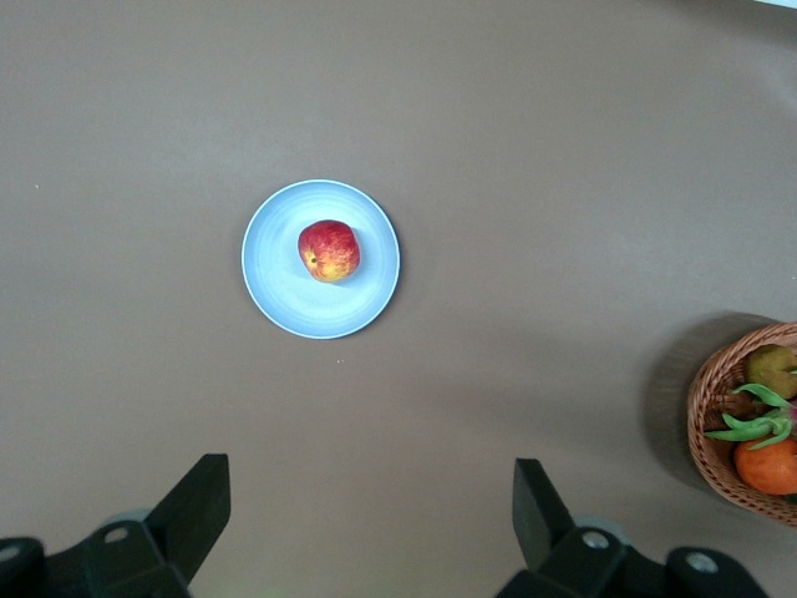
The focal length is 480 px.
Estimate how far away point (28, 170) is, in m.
0.624
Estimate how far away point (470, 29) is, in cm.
59.2
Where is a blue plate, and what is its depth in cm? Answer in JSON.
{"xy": [299, 299], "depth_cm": 62.7}
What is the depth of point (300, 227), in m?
0.618
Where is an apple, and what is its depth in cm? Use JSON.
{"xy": [329, 251], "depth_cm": 55.3}
